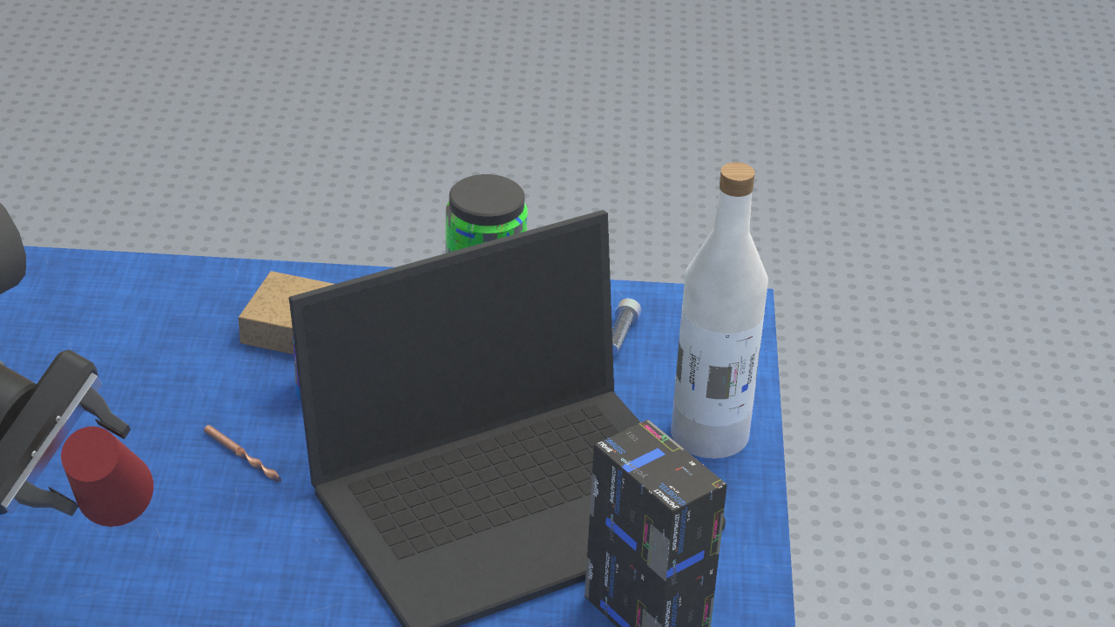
How far from the camera would you say the bolt at <624, 321> is? (in centimeters)
Answer:
207 centimetres
How far from the camera would you say pixel <263, 296> is? (in centimeters)
Answer:
206 centimetres
How far from the camera would you say the laptop at <464, 417> is? (in centimeters)
Answer:
191 centimetres
How far from the camera would you say the box at <652, 531> is? (in centimeters)
Answer:
164 centimetres
